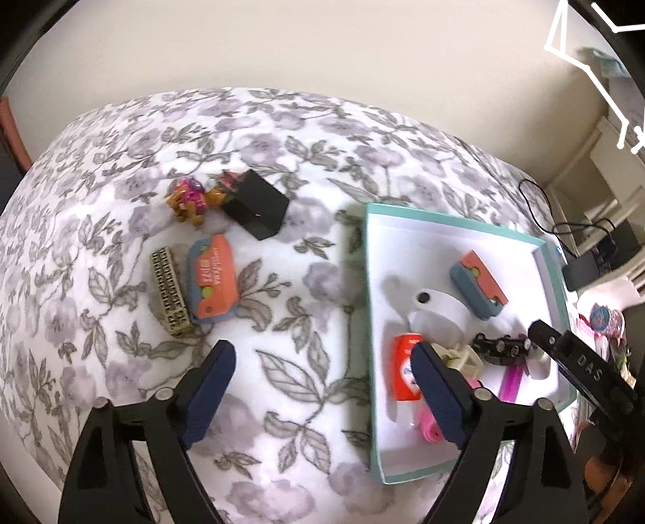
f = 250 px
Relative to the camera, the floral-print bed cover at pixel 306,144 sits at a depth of 28 cm.
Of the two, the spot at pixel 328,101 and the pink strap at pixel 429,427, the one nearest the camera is the pink strap at pixel 429,427.
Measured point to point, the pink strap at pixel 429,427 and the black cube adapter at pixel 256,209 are 21 cm apart.
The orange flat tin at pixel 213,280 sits 18 cm from the camera.
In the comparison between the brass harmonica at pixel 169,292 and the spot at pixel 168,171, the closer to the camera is the brass harmonica at pixel 169,292.
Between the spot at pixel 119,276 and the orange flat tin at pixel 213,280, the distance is 12 cm.
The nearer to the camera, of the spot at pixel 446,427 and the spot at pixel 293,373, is the spot at pixel 446,427.
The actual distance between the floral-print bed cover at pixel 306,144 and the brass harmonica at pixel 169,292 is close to 23 cm.
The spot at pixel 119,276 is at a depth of 18 cm.
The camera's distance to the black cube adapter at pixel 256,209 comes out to 19 cm.
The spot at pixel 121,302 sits 17 cm from the camera.
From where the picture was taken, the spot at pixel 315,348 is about 19 cm away.
